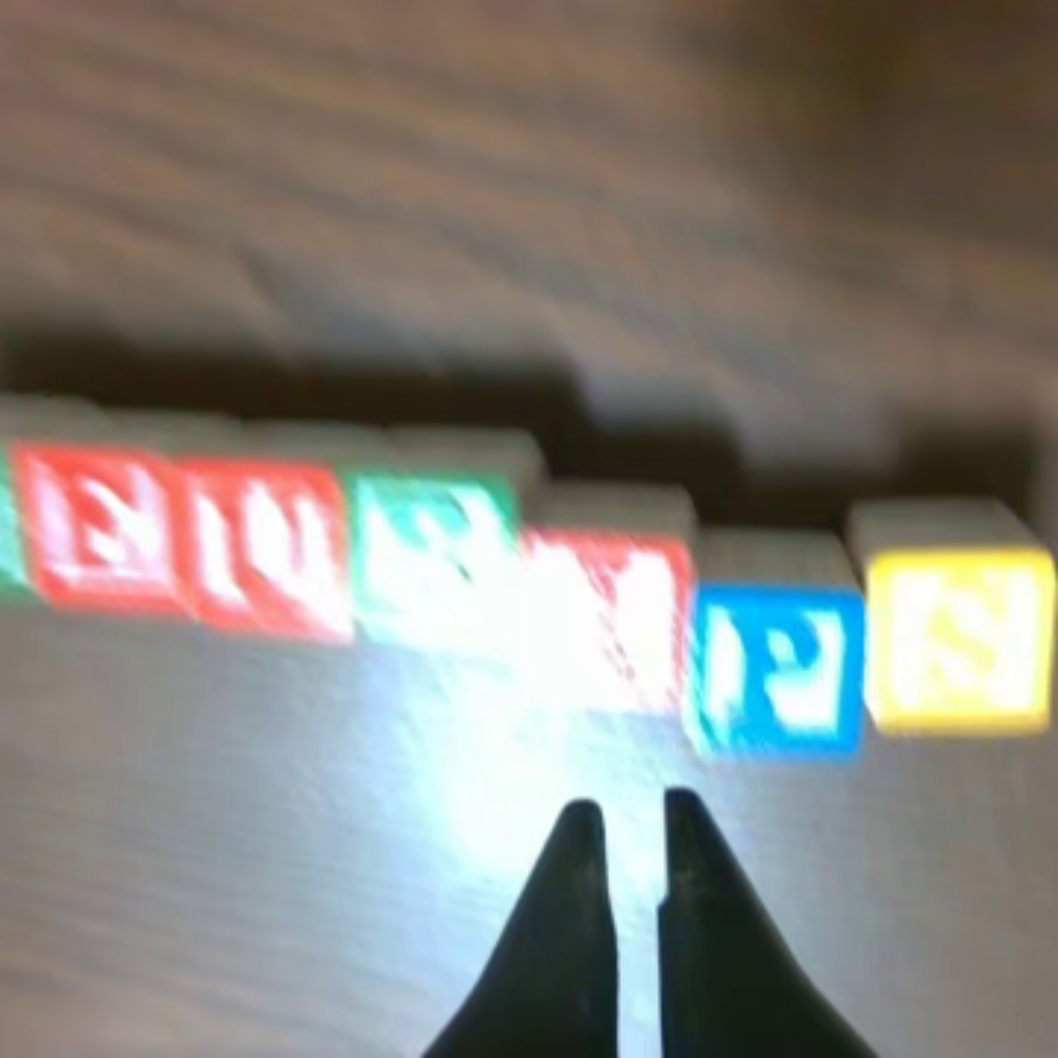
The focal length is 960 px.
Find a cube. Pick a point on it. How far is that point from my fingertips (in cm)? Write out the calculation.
Where the fingertips would meet: at (605, 875), depth ≈ 9.5 cm
Cube: at (959, 568), depth ≈ 15.6 cm
Forward = object depth - fingertip depth = 15.6 - 9.5 = 6.1 cm
Right of the fingertips ≈ 5.8 cm
Down from the fingertips ≈ -2.8 cm
Total distance = sqrt(forward^2 + right^2 + down^2) = sqrt(6.1^2 + 5.8^2 + (-2.8)^2) = 8.9 cm
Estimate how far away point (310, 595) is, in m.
0.170
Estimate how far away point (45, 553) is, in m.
0.173
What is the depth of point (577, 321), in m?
0.181
